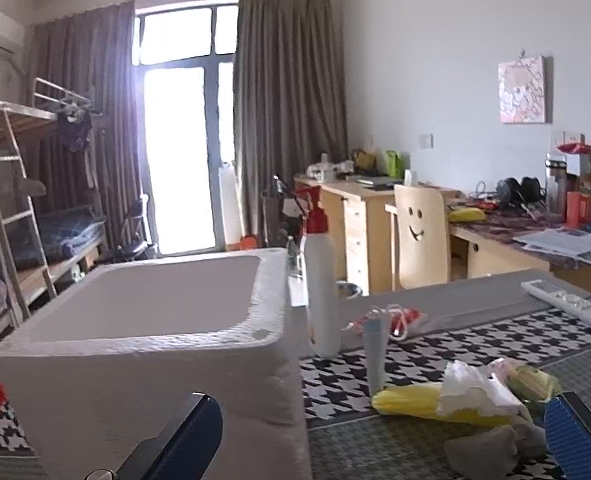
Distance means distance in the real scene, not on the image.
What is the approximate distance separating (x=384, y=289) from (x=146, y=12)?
372.9 cm

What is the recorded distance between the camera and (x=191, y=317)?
0.321 meters

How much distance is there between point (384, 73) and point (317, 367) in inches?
113.71

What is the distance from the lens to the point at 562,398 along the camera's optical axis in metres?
0.081

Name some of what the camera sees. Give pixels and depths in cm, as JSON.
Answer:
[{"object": "blue tube", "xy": [376, 354], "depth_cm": 33.6}, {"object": "red pump", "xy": [321, 285], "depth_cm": 42.8}, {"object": "yellow cloth", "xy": [418, 403], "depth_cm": 30.8}, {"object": "white foam box", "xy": [158, 373], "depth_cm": 16.6}, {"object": "grey sock", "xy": [486, 454], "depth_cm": 22.7}]

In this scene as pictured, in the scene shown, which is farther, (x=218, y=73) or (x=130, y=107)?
(x=218, y=73)

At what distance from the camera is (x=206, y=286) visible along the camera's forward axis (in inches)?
12.49

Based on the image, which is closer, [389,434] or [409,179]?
[389,434]

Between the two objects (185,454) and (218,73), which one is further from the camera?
(218,73)

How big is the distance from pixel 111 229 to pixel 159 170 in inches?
29.73

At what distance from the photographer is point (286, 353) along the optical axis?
0.575 ft

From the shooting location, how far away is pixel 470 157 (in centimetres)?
187.8

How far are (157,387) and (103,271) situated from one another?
0.582 ft

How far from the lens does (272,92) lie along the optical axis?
3714 mm

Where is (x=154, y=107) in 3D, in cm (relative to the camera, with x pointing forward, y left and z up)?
(370.0, 150.1, 136.2)

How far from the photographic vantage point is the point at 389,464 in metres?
0.269

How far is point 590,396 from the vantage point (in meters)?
0.287

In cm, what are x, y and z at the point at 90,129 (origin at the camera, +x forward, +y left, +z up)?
(273.5, 167.4, 89.3)
